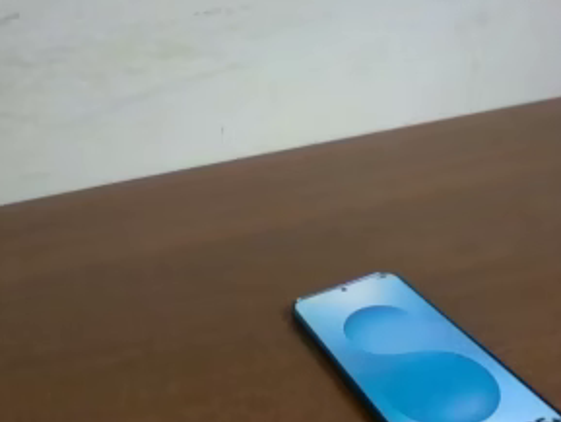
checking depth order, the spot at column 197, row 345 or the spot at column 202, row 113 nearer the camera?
The spot at column 197, row 345.
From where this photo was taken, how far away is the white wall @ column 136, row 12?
555 mm.
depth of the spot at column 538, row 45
690 mm.
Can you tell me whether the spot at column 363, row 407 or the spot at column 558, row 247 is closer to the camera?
The spot at column 363, row 407.
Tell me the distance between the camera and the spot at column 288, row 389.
350 mm.
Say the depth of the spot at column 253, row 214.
534 mm.
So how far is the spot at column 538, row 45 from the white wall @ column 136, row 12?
405 mm.
